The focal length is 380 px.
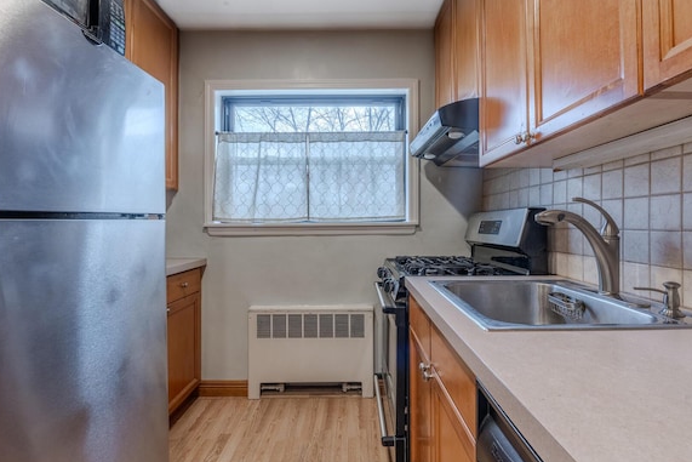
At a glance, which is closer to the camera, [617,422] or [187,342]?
[617,422]

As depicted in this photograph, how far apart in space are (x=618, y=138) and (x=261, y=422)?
213cm

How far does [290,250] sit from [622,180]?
181 cm

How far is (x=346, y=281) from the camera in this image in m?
2.51

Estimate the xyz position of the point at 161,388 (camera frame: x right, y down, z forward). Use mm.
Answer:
(-628, 537, 1260)

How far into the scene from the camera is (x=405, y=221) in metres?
2.52

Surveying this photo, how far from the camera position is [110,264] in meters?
0.99

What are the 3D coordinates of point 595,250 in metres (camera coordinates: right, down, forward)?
(0.76, 0.06, 1.16)

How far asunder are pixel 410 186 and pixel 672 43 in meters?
1.83

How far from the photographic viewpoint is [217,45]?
249 centimetres

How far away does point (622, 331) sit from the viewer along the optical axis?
0.82 m

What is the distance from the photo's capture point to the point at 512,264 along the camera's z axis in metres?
1.82

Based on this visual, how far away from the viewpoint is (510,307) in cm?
143

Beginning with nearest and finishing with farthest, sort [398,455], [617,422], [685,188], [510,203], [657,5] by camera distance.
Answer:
[617,422]
[657,5]
[685,188]
[398,455]
[510,203]

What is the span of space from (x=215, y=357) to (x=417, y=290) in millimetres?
1730

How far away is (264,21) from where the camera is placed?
7.74ft

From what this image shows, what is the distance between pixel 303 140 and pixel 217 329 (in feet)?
4.54

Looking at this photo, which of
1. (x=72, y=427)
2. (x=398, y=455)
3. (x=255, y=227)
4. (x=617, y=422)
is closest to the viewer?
(x=617, y=422)

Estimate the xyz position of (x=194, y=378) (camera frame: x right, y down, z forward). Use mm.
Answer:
(-973, 951, 2380)

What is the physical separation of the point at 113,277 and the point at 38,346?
256 mm

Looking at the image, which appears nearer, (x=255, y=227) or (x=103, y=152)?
(x=103, y=152)

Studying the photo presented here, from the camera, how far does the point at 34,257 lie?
0.77m

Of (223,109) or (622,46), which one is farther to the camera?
(223,109)
